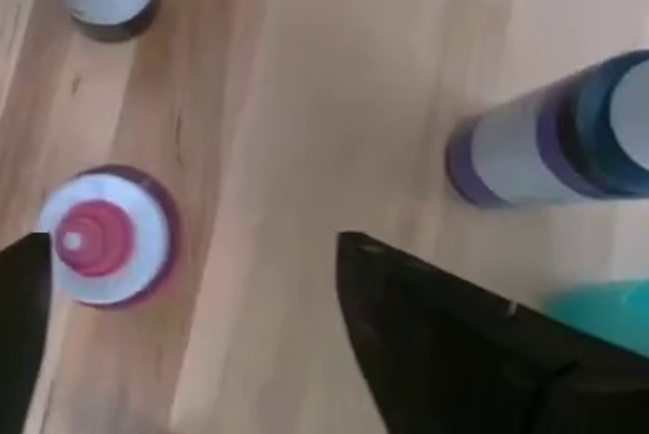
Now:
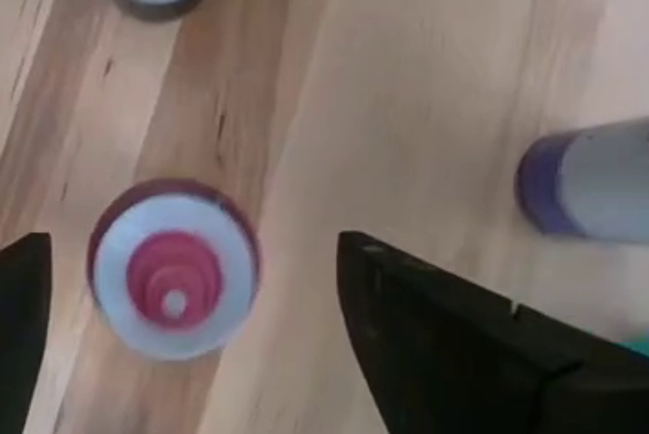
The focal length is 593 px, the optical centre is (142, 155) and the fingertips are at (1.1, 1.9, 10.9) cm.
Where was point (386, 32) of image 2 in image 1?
[320, 34]
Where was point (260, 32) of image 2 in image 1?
[207, 44]
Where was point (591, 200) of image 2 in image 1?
[499, 171]
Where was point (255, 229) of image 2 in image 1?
[213, 218]
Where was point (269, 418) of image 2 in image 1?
[237, 387]
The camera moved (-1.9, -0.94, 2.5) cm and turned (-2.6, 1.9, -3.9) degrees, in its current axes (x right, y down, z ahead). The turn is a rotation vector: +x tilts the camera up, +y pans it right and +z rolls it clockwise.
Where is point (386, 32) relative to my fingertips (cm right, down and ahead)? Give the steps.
Same point in image 1: (320, 34)
Lens distortion: small
Corrected for the turn = (320, 34) rotated by (2.6, -1.9, 3.9) degrees = (309, 19)
Parallax in x = 309 - 386 = -77 px
Pixels from centre = 309 - 142 = 167 px
Depth = (focal length × move right - pixels from centre × move ahead) / parallax = (593 × (-1.9) - 167 × 2.5) / (-77) = (-1126.7 - 417.5) / (-77) = -1544.2 / (-77) = 20.1 cm
Right of the camera = (x - centre x) × depth / focal length = (386 - 142) × 20.1 / 593 = 8.3 cm
Down from the camera = (y - centre y) × depth / focal length = (32 - 155) × 20.1 / 593 = -4.2 cm
From the fingertips = (right, down, depth) - fingertips = (8.3, -4.2, 20.1) - (1.1, 1.9, 10.9) = (7.2, -6.1, 9.2) cm
Between the fingers? no
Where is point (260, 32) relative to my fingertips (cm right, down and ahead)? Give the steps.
Same point in image 1: (207, 44)
Lens distortion: small
Corrected for the turn = (207, 44) rotated by (2.6, -1.9, 3.9) degrees = (196, 20)
Parallax in x = 196 - 260 = -64 px
Pixels from centre = 196 - 142 = 54 px
Depth = (focal length × move right - pixels from centre × move ahead) / parallax = (593 × (-1.9) - 54 × 2.5) / (-64) = (-1126.7 - 135) / (-64) = -1261.7 / (-64) = 19.7 cm
Right of the camera = (x - centre x) × depth / focal length = (260 - 142) × 19.7 / 593 = 3.9 cm
Down from the camera = (y - centre y) × depth / focal length = (32 - 155) × 19.7 / 593 = -4.1 cm
From the fingertips = (right, down, depth) - fingertips = (3.9, -4.1, 19.7) - (1.1, 1.9, 10.9) = (2.8, -6.0, 8.8) cm
Between the fingers? no
